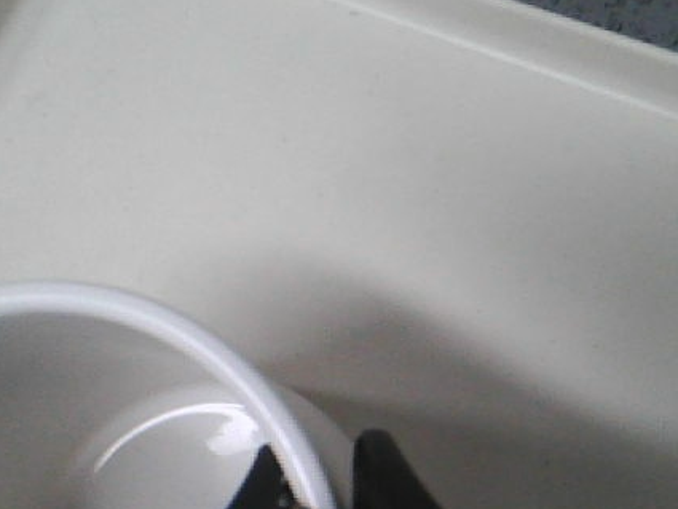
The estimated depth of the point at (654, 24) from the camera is 20.3 cm.
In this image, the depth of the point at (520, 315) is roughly 18.8 cm.
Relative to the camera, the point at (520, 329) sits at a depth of 18.7 cm.
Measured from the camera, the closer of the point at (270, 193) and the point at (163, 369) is the point at (163, 369).
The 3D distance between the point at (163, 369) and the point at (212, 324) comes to 4.6 cm.
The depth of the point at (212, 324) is 20.3 cm.
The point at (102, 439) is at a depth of 17.2 cm.
